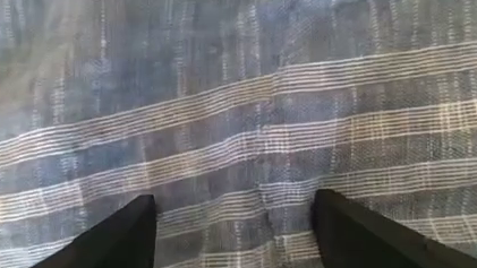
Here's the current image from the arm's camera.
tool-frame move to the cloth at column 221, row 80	0.005 m to the left; 0.038 m up; 0.013 m forward.
